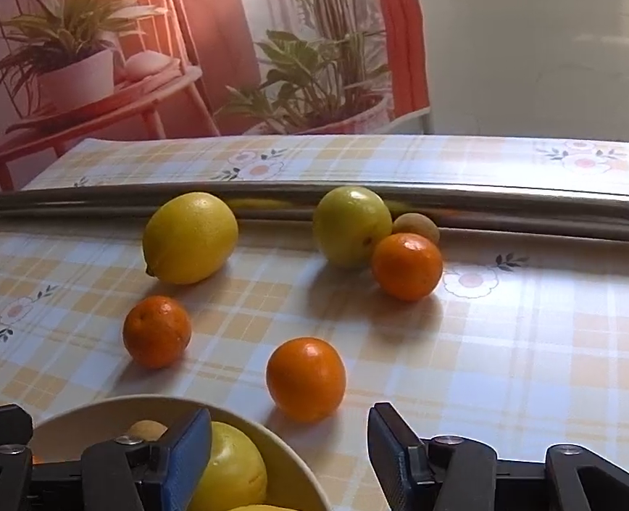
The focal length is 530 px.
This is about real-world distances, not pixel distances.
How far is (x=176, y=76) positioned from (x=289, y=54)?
0.23 m

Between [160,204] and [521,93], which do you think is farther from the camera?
[521,93]

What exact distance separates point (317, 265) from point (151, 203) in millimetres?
160

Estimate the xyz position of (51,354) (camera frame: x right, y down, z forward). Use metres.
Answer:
(-0.171, 0.063, 0.319)

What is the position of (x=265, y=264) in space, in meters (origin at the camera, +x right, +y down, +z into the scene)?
(-0.032, 0.006, 0.349)

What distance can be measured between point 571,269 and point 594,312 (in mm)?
35

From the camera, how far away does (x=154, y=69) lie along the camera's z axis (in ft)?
3.04

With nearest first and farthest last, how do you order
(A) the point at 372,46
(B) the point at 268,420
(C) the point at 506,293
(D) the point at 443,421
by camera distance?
(D) the point at 443,421, (B) the point at 268,420, (C) the point at 506,293, (A) the point at 372,46

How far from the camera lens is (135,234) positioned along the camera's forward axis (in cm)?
41.9

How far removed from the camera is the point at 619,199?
0.28 meters

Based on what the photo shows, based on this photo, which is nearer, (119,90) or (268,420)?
(268,420)

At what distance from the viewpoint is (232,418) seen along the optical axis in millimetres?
217

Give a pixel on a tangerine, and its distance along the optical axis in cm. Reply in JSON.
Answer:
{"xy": [306, 378], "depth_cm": 23.0}

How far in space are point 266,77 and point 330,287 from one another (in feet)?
2.68

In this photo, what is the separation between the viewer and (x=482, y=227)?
319 mm

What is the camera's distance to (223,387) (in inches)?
10.67

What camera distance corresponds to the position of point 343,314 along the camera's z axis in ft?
0.97

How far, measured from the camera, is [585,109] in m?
1.26
